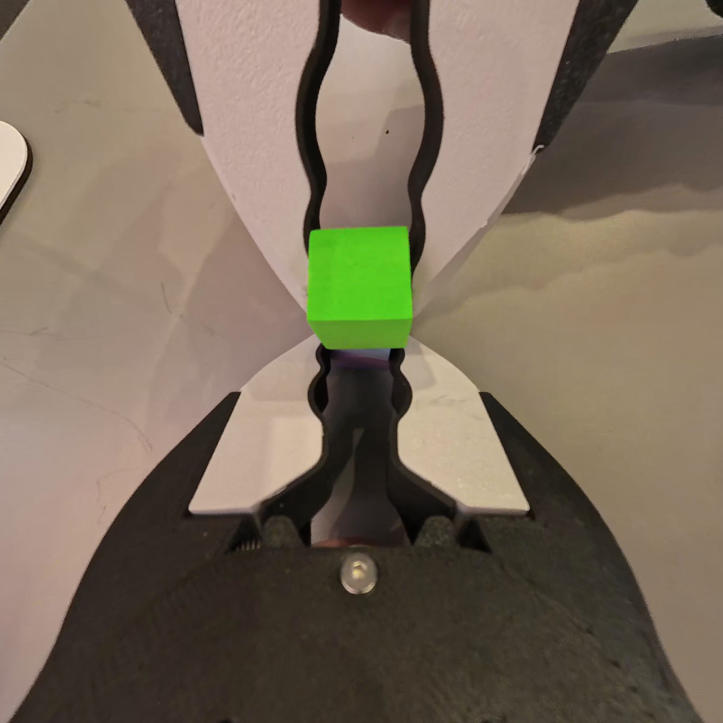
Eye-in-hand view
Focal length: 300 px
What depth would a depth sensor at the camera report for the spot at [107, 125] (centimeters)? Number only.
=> 18
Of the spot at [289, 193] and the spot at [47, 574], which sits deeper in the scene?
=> spot at [47, 574]
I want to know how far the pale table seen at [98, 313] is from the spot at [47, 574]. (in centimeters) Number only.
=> 12
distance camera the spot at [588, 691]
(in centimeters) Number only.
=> 4
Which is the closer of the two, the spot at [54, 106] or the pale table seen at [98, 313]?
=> pale table seen at [98, 313]
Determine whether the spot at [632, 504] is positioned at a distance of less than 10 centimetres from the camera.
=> no
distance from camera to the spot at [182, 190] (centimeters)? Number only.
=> 17
